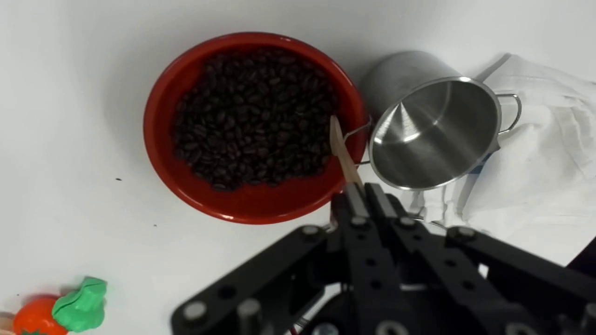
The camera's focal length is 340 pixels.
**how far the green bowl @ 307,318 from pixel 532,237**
green bowl not found

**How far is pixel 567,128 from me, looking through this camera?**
292 mm

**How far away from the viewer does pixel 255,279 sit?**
95 mm

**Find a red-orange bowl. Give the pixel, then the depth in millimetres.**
251,207, 289 mm

